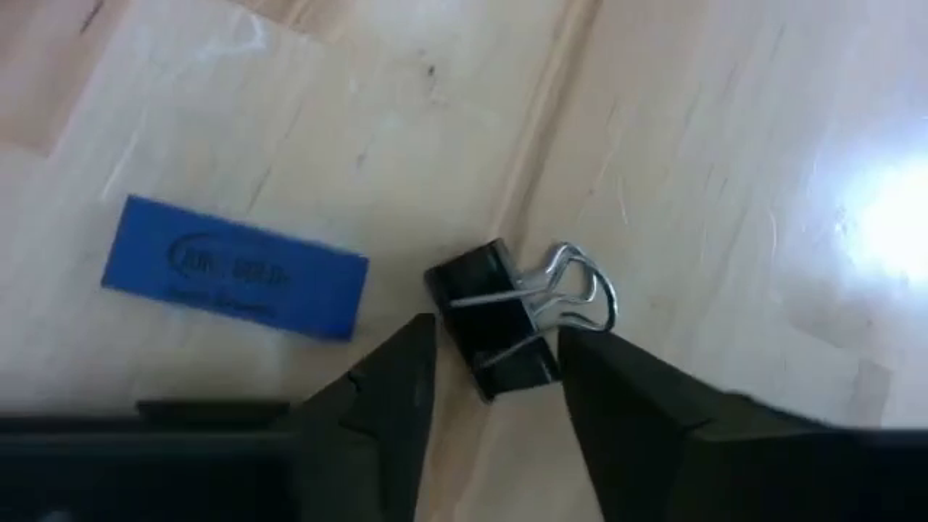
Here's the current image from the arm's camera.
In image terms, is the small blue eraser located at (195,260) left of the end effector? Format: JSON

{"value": true}

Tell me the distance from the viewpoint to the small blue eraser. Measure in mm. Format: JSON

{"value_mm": 97}

